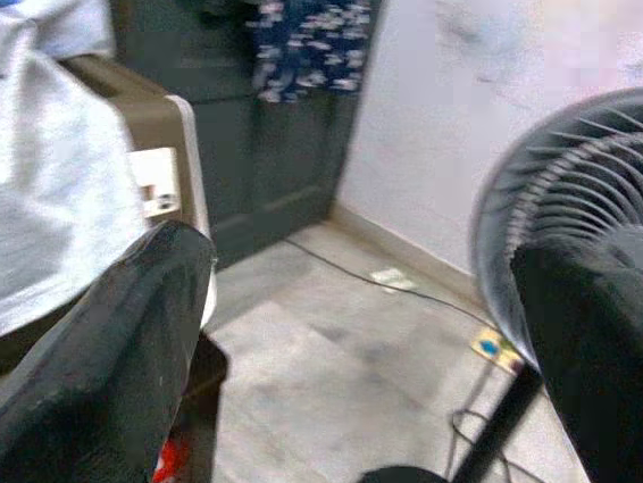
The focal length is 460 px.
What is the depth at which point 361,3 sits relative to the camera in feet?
3.354

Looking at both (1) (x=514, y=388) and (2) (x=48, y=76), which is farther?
(1) (x=514, y=388)

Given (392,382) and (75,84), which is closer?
(75,84)

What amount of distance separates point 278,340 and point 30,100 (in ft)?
2.929

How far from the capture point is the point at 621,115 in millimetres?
338

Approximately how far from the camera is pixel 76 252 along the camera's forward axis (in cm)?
25.4

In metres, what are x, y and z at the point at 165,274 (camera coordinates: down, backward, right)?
(0.005, -0.074, -0.025)

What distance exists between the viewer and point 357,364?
108.1cm

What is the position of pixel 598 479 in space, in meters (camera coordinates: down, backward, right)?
(0.038, -0.074, 0.044)

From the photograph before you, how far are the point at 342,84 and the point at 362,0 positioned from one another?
19.0 centimetres

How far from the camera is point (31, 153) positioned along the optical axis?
9.57 inches

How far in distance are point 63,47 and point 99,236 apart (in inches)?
7.76

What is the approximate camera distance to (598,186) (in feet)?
1.205

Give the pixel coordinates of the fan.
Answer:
[598, 243]

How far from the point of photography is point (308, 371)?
3.391ft

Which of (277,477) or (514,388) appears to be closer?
(514,388)

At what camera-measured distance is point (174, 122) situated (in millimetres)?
343

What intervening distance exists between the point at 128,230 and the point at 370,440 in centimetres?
79.2
